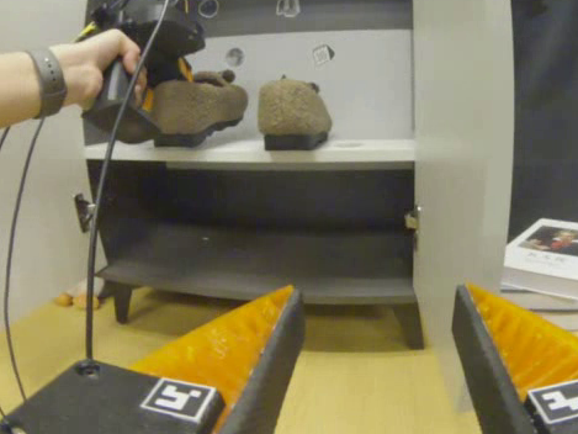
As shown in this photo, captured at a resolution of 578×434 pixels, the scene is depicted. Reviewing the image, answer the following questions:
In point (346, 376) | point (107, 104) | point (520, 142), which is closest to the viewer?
point (107, 104)

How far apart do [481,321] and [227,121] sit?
446 mm

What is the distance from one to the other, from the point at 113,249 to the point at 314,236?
345mm

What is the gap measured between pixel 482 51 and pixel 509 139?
0.181 feet

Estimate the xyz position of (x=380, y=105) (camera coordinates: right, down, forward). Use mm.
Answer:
(159, -223, 659)

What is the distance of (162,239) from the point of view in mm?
690

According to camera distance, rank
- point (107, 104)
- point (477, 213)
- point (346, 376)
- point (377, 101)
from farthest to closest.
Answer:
1. point (377, 101)
2. point (346, 376)
3. point (107, 104)
4. point (477, 213)

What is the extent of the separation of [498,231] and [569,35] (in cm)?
91.8

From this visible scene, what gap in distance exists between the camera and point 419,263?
1.426 feet

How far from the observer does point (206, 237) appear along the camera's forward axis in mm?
699

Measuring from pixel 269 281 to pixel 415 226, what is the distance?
0.213 meters

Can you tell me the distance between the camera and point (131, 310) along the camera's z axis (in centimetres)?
67.9

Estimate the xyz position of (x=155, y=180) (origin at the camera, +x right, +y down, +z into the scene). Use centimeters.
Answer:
(-26.2, -6.8, 74.0)

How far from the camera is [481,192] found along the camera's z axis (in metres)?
0.195

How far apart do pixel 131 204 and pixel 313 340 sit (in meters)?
0.393

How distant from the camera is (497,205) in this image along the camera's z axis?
0.186 metres

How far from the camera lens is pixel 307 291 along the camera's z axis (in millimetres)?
503

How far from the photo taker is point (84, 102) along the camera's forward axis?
12.00 inches

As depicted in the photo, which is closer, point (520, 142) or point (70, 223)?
point (70, 223)

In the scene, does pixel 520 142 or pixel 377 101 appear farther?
pixel 520 142

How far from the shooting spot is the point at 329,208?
739 mm

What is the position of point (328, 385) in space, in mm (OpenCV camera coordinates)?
(38, 256, 482)

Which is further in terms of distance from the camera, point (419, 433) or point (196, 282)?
point (196, 282)
